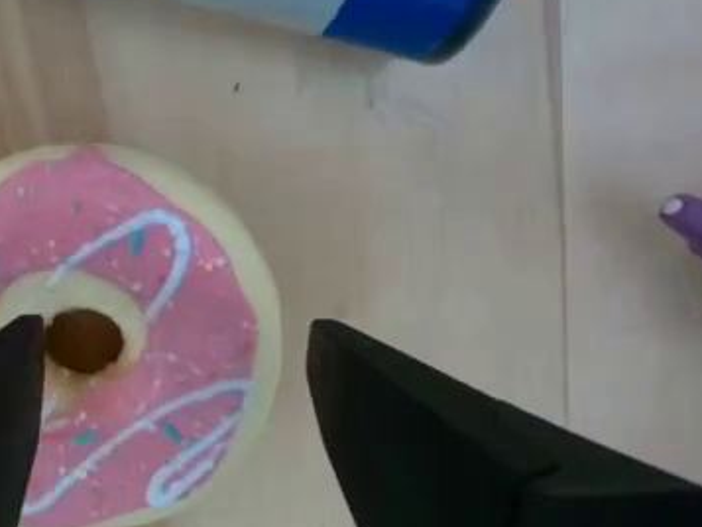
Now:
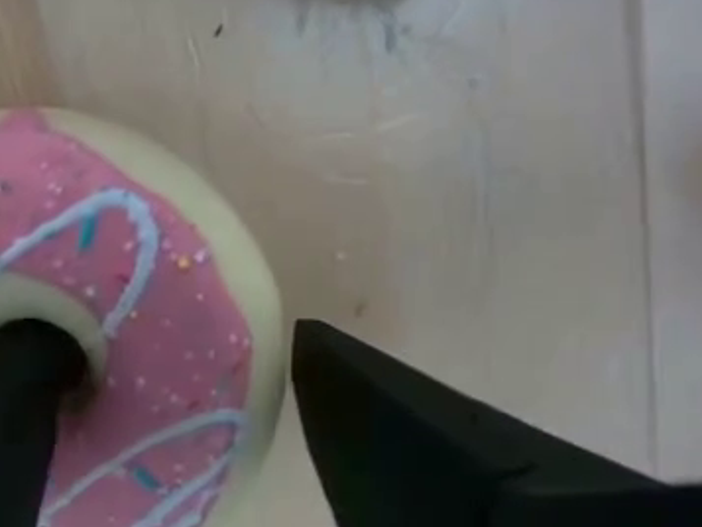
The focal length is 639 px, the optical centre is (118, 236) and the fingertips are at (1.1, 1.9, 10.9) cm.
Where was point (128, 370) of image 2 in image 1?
[162, 348]
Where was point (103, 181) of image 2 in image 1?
[150, 203]
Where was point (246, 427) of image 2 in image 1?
[252, 394]
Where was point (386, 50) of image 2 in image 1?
[366, 110]
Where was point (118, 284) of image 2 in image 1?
[159, 281]
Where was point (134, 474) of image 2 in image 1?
[163, 429]
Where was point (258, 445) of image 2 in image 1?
[261, 408]
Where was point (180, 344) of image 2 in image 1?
[204, 329]
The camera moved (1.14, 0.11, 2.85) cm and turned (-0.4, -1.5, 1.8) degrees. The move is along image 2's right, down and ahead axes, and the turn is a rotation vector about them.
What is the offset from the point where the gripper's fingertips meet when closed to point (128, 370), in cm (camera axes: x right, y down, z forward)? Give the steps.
In image 1: (162, 348)
Lens distortion: small
Corrected for the turn = (162, 348) rotated by (0.4, 1.5, -1.8) degrees = (182, 342)
Parallax in x = 182 - 128 = 54 px
Pixels from centre = 182 - 118 = 64 px
Depth = (focal length × move right - pixels from centre × move ahead) / parallax = (639 × 1.14 - 64 × 2.85) / 54 = (728.46 - 182.4) / 54 = 546.06 / 54 = 10.1 cm
Right of the camera = (x - centre x) × depth / focal length = (128 - 118) × 10.1 / 639 = 0.2 cm
Down from the camera = (y - centre y) × depth / focal length = (370 - 236) × 10.1 / 639 = 2.1 cm
Offset = (right, down, depth) - fingertips = (0.2, 2.1, 10.1) - (1.1, 1.9, 10.9) = (-0.9, 0.2, -0.8) cm
Would the fingertips close on that exact spot? yes
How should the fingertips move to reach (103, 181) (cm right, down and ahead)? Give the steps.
In image 1: (150, 203)
Lens distortion: small
Corrected for the turn = (150, 203) rotated by (0.4, 1.5, -1.8) degrees = (166, 197)
Parallax in x = 166 - 103 = 63 px
Pixels from centre = 166 - 118 = 48 px
Depth = (focal length × move right - pixels from centre × move ahead) / parallax = (639 × 1.14 - 48 × 2.85) / 63 = (728.46 - 136.8) / 63 = 591.66 / 63 = 9.4 cm
Right of the camera = (x - centre x) × depth / focal length = (103 - 118) × 9.4 / 639 = -0.2 cm
Down from the camera = (y - centre y) × depth / focal length = (181 - 236) × 9.4 / 639 = -0.8 cm
Offset = (right, down, depth) - fingertips = (-0.2, -0.8, 9.4) - (1.1, 1.9, 10.9) = (-1.3, -2.7, -1.5) cm
Would the fingertips close on that exact spot? no
